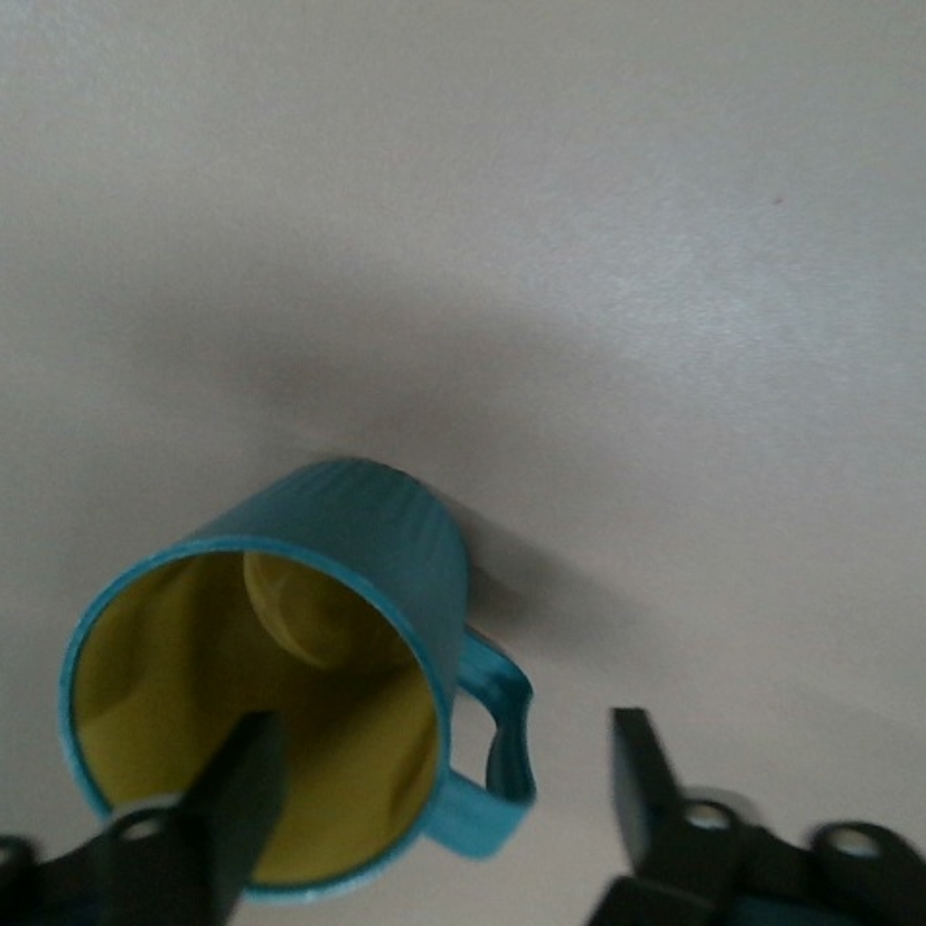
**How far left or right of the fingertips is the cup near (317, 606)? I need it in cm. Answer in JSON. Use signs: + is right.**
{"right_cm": -4}

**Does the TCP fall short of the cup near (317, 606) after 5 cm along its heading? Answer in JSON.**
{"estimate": true}

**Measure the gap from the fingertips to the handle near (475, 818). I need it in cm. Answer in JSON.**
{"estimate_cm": 2}

